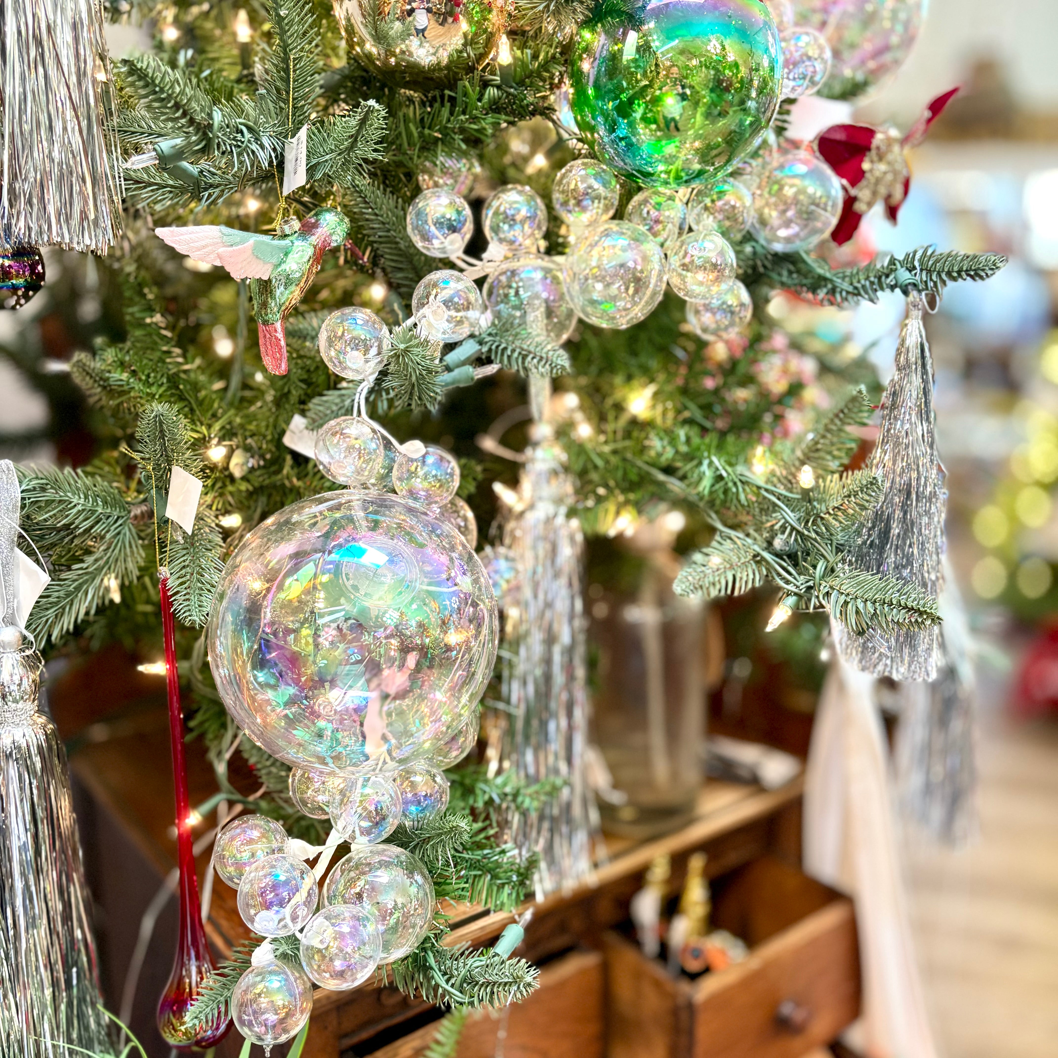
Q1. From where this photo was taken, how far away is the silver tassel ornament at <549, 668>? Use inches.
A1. Around 27.4 inches.

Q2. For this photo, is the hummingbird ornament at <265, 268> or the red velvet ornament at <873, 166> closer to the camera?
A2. The hummingbird ornament is closer.

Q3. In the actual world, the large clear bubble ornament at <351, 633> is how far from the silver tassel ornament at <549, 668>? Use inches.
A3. Estimated: 7.3 inches.

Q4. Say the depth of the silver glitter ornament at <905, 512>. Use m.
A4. It's about 0.589 metres away.

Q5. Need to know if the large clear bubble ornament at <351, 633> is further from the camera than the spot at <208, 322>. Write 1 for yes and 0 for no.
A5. 0

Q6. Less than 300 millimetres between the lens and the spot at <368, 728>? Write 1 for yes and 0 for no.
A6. 0

